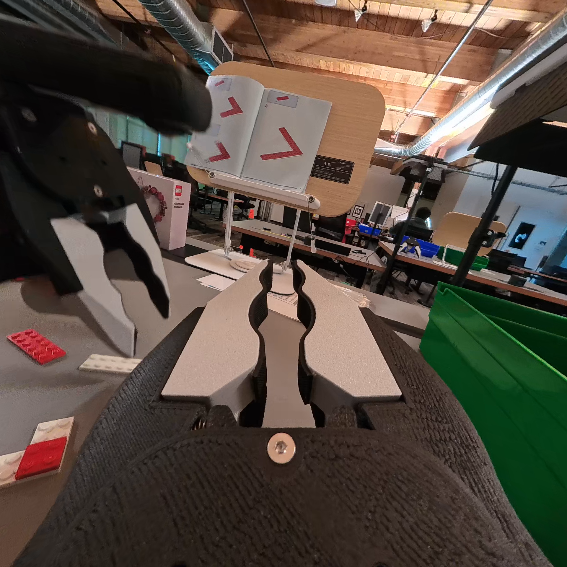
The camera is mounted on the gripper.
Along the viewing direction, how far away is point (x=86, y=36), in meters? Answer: Approx. 4.313 meters.
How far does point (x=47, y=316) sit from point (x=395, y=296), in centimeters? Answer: Approx. 369.3 centimeters.
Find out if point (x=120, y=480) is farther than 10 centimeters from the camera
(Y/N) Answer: N.
